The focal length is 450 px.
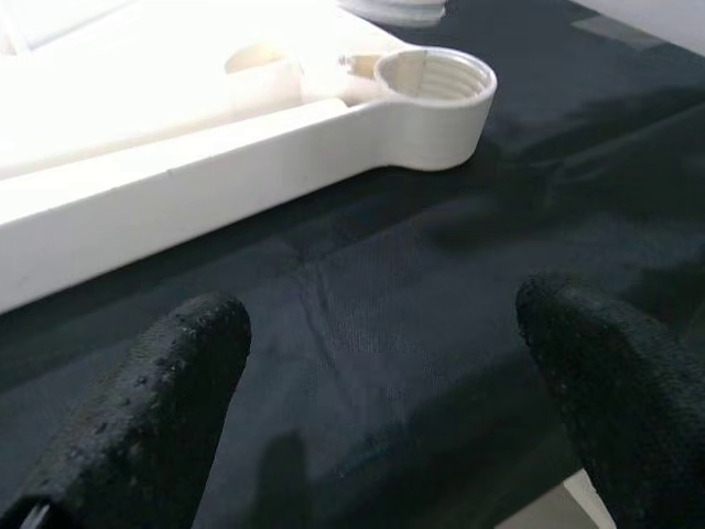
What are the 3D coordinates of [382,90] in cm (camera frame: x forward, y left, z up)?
(22.7, -1.2, 8.8)

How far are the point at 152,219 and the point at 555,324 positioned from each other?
172 millimetres

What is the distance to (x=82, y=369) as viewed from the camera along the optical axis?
177 millimetres

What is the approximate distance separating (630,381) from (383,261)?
0.156 m

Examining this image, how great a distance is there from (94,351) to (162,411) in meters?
0.146

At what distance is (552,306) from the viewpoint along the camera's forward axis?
87mm

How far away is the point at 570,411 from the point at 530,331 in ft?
0.064

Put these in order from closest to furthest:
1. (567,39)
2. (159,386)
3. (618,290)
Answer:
(159,386) → (618,290) → (567,39)

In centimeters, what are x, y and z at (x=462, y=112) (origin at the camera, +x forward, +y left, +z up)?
(23.2, -5.4, 7.8)

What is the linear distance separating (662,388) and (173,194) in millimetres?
184

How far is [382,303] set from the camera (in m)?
0.205

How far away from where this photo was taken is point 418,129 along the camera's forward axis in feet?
0.781

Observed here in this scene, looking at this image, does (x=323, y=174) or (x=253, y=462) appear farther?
(x=323, y=174)

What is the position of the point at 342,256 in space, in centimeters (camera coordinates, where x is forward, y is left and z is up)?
(22.1, 0.8, 0.3)

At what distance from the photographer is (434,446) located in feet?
0.547

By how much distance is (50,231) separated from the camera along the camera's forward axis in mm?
174

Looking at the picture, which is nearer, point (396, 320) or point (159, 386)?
point (159, 386)

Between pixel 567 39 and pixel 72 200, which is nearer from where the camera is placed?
pixel 72 200

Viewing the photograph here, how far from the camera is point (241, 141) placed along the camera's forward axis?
19.8 centimetres

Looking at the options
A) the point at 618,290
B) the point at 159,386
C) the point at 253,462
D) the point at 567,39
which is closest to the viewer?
the point at 159,386

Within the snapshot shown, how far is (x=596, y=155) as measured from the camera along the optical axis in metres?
0.288

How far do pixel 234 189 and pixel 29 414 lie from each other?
0.120m

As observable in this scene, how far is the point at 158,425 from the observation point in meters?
0.061
